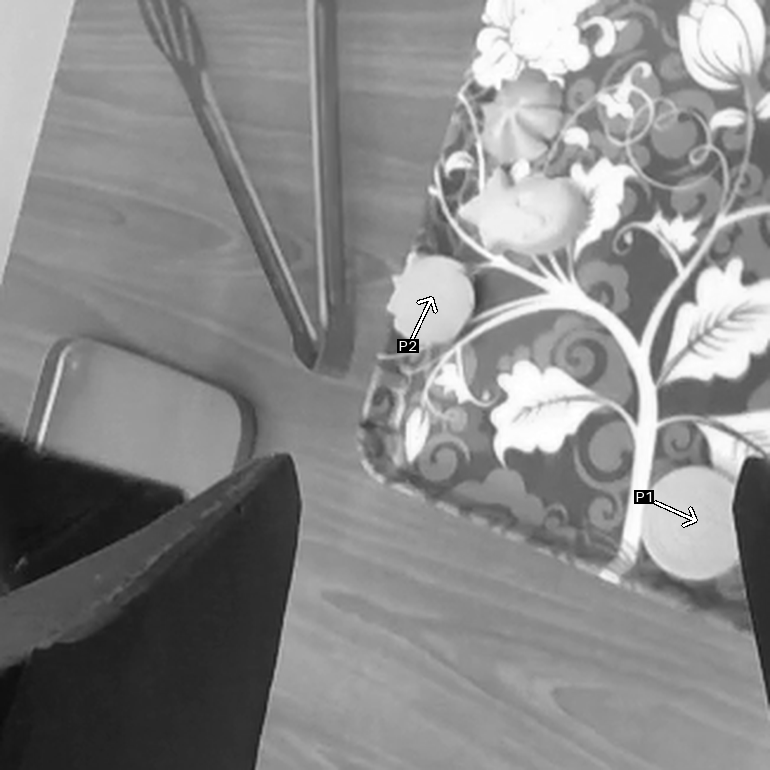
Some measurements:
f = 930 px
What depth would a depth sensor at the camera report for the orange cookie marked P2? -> 0.421 m.
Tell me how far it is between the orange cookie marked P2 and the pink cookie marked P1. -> 0.159 m.
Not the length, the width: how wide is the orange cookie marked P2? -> 0.041 m.
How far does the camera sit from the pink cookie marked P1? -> 0.357 m.
